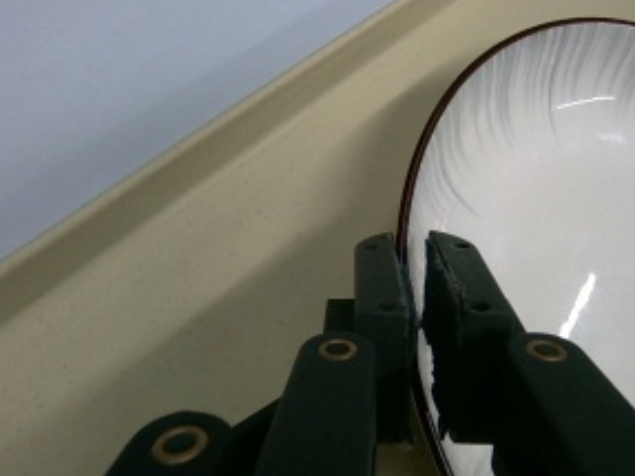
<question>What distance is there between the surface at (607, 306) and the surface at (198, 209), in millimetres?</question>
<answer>130 mm</answer>
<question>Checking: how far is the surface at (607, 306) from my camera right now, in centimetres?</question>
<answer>14.6 cm</answer>
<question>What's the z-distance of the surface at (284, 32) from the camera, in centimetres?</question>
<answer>16.6 cm</answer>
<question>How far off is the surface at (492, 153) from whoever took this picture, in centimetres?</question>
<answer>14.3 cm</answer>
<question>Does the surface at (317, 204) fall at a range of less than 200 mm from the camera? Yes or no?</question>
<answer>yes</answer>
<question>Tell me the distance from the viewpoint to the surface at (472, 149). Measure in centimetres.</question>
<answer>13.5 cm</answer>
